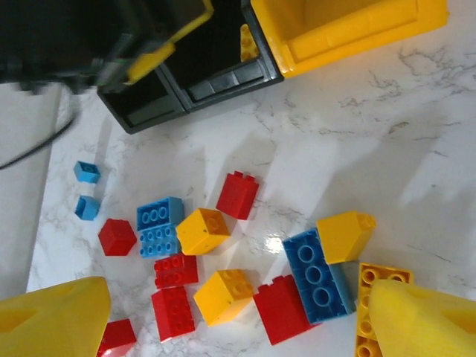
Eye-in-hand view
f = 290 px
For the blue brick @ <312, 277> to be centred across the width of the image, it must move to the left.
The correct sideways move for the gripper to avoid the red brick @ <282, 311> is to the left.
